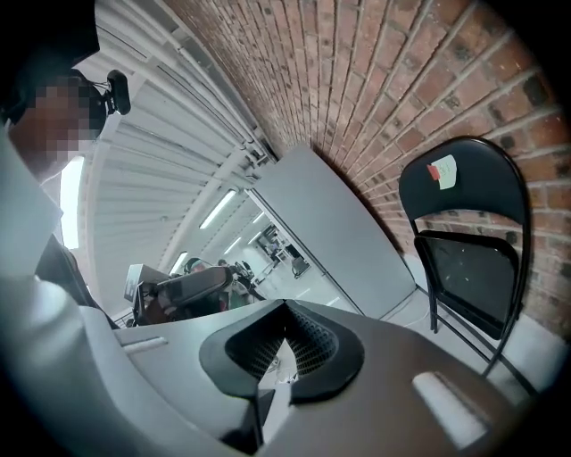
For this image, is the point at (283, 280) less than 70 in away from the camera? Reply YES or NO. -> NO.
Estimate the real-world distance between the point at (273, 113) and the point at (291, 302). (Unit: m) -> ~1.392 m.
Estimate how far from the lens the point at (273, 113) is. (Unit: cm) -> ~96.5 cm.
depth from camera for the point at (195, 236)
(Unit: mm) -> ~3376 mm.
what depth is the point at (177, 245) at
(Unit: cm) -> ~290.3 cm.
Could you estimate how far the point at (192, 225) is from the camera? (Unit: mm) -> ~2835 mm.
